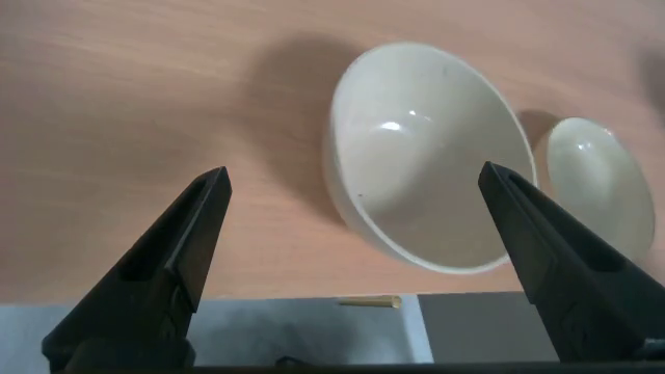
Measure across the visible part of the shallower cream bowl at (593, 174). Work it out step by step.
True size: about 13.6 cm
Endpoints: (544, 135), (655, 224)
Size in the image = sqrt((655 - 544)^2 + (224 - 135)^2) = 142 px
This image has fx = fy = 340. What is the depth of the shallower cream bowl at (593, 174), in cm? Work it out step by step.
Distance = focal length * true size / size in the image = 340 * 13.6 / 142 = 32.6 cm
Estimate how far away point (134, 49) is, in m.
0.20
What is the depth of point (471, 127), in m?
0.23
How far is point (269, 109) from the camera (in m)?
0.22
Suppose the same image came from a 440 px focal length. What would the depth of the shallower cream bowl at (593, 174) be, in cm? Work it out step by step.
Distance = focal length * true size / size in the image = 440 * 13.6 / 142 = 42.1 cm
